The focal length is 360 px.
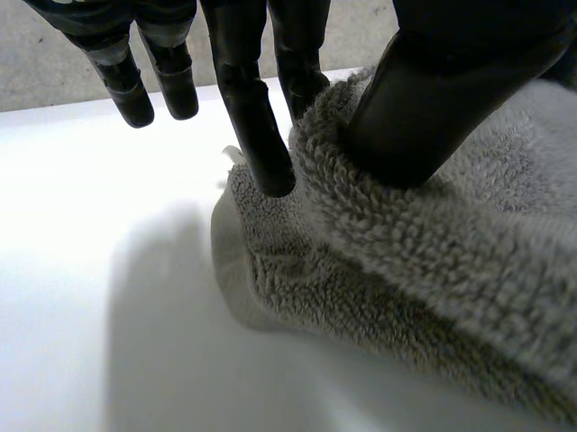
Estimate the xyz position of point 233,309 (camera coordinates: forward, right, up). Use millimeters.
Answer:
(271, -42, -69)

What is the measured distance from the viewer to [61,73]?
590 millimetres

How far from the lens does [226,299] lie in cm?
27.8

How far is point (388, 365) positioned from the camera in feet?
0.82

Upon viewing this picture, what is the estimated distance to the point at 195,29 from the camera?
0.63m

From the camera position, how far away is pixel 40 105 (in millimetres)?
598

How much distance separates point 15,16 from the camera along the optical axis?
53.8 cm

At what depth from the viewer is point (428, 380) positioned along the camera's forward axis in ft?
0.80

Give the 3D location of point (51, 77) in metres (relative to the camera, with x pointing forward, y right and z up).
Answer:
(0.587, -0.398, 0.237)

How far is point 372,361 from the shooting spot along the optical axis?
0.25 meters

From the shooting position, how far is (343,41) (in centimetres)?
73.5

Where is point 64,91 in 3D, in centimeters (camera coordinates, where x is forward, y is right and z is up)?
(60.1, -38.6, 21.9)
